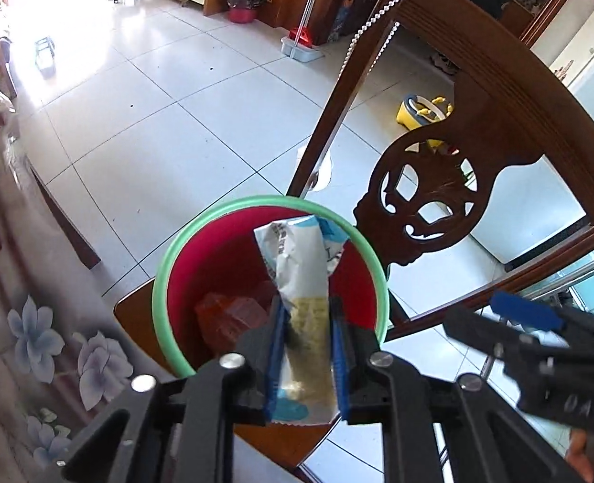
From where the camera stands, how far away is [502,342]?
3.93 inches

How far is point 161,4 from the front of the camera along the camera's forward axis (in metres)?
1.73

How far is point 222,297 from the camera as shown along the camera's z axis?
416 millimetres

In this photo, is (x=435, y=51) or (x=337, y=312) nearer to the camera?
(x=337, y=312)

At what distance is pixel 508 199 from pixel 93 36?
287.7 cm

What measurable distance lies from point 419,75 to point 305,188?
2.22 metres

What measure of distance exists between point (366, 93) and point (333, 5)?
2.293 ft

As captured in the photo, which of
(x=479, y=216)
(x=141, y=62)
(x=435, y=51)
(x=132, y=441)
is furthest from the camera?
(x=435, y=51)

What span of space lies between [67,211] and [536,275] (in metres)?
1.36

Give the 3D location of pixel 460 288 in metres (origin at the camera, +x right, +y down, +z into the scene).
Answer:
(0.758, 0.227, 1.207)

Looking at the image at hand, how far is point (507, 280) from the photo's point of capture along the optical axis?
1.046 ft

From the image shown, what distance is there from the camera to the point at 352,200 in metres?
1.25

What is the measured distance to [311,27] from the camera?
155.7 cm

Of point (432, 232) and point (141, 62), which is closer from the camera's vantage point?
point (432, 232)

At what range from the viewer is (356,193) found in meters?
1.28

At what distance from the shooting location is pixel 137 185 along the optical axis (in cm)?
101.9

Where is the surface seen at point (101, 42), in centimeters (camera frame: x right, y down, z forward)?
(-141.8, -138.2, 137.0)

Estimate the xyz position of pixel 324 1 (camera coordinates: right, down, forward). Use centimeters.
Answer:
(15.4, -152.4, 140.2)

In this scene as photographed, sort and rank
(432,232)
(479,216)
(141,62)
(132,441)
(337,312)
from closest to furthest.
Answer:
(132,441) < (337,312) < (479,216) < (432,232) < (141,62)

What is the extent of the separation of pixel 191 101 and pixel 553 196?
69.26 inches

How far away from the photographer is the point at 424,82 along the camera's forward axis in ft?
6.51

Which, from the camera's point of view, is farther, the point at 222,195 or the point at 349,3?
the point at 349,3

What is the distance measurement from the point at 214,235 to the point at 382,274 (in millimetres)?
199
